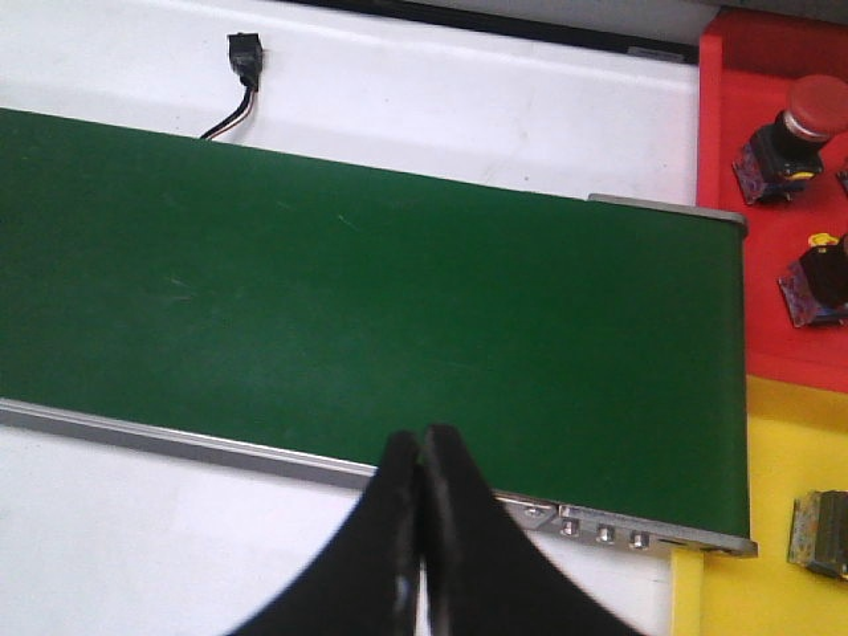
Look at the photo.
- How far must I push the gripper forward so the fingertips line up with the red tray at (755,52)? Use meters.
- 0.367 m
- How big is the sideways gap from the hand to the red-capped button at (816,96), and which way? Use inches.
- right by 7.9 in
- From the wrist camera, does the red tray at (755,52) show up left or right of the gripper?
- right
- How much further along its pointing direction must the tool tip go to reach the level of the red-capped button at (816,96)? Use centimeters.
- 26.1 cm
